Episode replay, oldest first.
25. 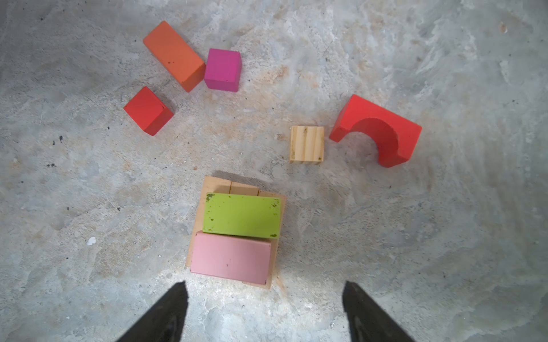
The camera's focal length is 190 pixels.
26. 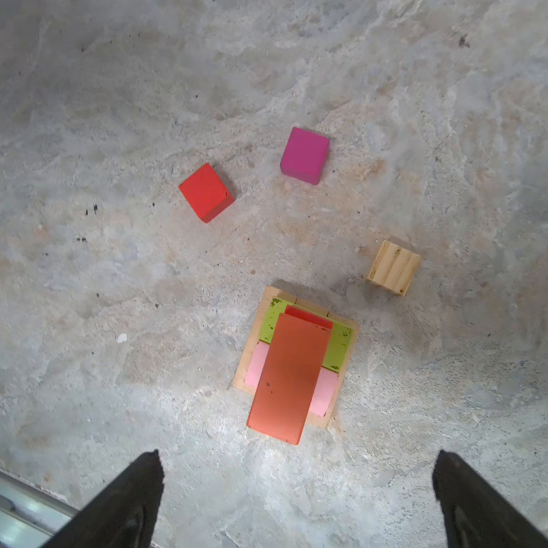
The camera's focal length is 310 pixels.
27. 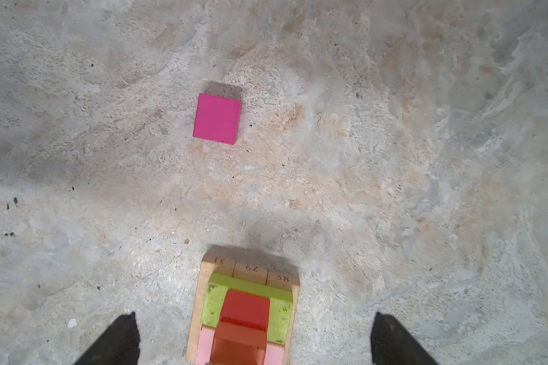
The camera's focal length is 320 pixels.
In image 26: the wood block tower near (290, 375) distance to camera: 0.163 meters
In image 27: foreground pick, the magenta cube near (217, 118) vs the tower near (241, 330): the tower
